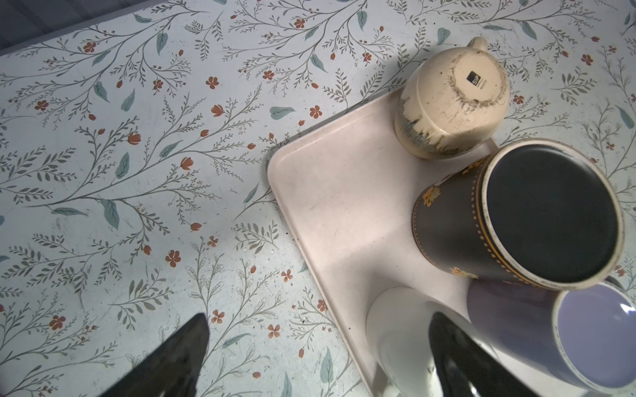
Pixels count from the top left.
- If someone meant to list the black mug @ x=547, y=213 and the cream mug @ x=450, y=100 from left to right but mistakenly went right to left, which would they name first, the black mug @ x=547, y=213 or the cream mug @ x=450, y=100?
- The black mug.
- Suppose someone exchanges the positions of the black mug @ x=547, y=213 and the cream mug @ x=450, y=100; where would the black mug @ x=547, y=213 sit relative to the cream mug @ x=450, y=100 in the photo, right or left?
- Left.
